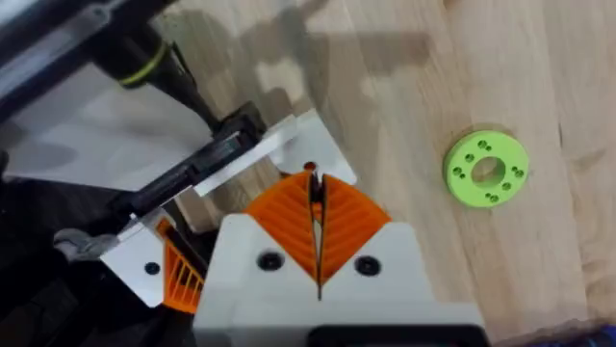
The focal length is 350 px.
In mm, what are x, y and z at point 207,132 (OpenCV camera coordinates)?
(-61, -21, 206)

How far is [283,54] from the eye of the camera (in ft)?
1.227

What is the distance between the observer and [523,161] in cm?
38.6

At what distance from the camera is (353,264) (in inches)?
4.49

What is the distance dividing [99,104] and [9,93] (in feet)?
0.139

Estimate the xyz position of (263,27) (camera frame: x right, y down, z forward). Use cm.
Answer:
(-5.1, -14.7, 36.6)

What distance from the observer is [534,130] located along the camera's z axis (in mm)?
393

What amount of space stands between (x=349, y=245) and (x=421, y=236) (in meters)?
0.345

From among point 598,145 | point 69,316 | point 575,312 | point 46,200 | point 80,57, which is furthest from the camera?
point 69,316

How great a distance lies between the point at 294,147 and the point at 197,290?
0.132 m

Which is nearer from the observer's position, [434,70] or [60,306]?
[434,70]

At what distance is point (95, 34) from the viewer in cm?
9.1

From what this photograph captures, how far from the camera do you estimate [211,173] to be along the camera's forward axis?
208mm

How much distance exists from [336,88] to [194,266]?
0.764ft

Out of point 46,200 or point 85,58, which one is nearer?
point 85,58

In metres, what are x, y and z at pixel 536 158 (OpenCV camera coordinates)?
(0.258, -0.011, 0.404)

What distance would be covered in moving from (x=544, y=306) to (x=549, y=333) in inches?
1.90

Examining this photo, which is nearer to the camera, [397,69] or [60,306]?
[397,69]

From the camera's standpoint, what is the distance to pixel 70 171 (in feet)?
0.504

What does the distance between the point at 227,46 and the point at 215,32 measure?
19mm

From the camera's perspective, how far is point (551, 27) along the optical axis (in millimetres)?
359

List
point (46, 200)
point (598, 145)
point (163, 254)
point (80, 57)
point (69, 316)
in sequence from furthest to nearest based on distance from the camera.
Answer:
1. point (69, 316)
2. point (46, 200)
3. point (598, 145)
4. point (163, 254)
5. point (80, 57)

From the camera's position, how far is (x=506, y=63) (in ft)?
1.217
